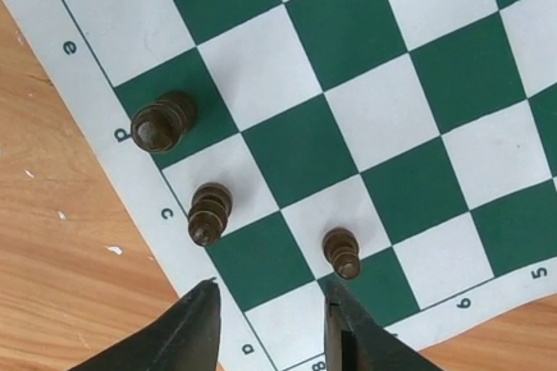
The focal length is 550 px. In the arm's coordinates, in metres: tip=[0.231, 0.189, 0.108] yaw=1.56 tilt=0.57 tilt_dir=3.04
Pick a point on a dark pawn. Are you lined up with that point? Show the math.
Dark pawn: pixel (342, 253)
Where the gripper would land: (266, 204)
Gap right in the image ≈ 0.030 m
Gap up in the image ≈ -0.016 m
Image right, in the arm's axes = (cos(yaw), sin(yaw)) = (cos(1.56), sin(1.56)) = (0.011, 1.000)
Image up, in the arm's axes = (-sin(yaw), cos(yaw)) = (-1.000, 0.011)
Move = gap right * image right + gap up * image up = 0.030 * (0.011, 1.000) + (-0.016) * (-1.000, 0.011) = (0.016, 0.030) m
New position = tip + move = (0.231, 0.189) + (0.016, 0.030) = (0.247, 0.219) m
Length of the move = sqrt(0.016^2 + 0.030^2) = 0.034 m
Lined up (within 0.02 m)? 0.034 >= 0.02, so no
